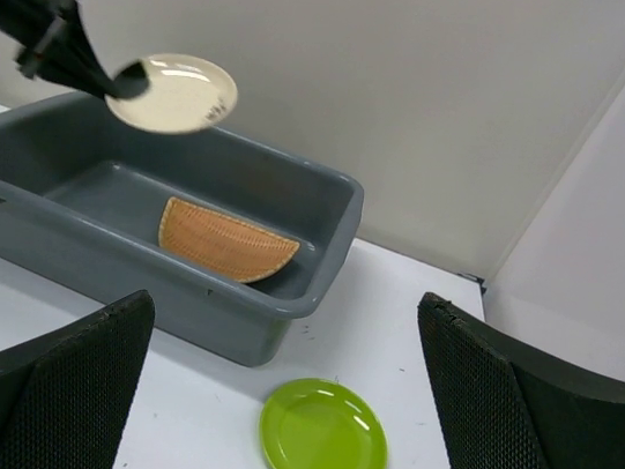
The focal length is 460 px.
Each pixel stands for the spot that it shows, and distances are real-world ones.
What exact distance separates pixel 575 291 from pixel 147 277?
563 millimetres

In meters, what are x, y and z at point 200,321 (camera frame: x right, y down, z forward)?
(-0.134, 0.104, 0.537)

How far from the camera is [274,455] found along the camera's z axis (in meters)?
0.474

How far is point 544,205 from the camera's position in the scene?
2.593 feet

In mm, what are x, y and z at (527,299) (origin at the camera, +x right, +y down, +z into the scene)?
(348, 106, 738)

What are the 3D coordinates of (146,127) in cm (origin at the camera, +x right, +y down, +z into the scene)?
(-18.0, -11.6, 48.7)

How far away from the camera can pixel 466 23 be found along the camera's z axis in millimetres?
672

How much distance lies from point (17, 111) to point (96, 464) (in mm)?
676

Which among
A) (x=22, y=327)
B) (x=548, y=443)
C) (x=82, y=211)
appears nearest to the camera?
(x=548, y=443)

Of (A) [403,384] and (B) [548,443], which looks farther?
(A) [403,384]

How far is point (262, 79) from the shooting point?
2.559 ft

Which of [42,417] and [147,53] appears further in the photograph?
[147,53]

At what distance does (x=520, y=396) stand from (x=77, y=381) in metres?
0.090

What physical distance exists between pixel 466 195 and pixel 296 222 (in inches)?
12.06

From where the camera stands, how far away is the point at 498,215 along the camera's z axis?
2.697ft

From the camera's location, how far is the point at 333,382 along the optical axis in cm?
56.4

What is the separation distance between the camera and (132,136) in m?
0.804

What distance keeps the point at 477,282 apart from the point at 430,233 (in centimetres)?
13.8

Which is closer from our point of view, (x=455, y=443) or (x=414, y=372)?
(x=455, y=443)

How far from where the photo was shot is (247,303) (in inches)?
18.59

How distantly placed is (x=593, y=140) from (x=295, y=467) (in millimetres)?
643

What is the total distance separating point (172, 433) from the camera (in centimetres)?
47.1

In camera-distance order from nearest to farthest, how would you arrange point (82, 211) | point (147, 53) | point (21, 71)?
point (21, 71) → point (82, 211) → point (147, 53)
